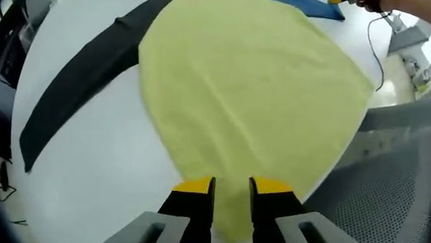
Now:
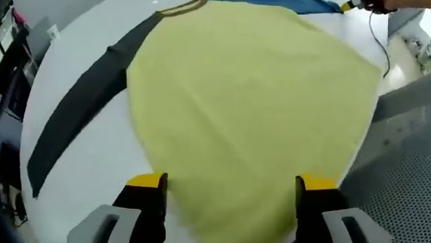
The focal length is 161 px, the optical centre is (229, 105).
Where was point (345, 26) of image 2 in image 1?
[347, 35]
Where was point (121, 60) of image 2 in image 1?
[131, 34]
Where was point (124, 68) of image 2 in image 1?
[135, 43]
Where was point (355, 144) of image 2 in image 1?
[340, 146]
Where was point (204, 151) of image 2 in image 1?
[215, 134]
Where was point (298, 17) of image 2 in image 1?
[306, 19]
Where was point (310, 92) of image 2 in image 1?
[309, 94]
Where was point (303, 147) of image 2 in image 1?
[298, 141]
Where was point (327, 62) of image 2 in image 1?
[326, 68]
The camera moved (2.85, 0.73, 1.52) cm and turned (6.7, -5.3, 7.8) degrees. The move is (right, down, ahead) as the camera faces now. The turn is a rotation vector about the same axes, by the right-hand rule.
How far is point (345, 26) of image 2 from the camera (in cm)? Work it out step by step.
Same point in image 1: (347, 35)
Lens distortion: too large to triangulate
Estimated depth ≈ 29.7 cm
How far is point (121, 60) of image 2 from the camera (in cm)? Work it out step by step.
Same point in image 1: (131, 34)
Lens distortion: too large to triangulate
Estimated depth ≈ 21.4 cm
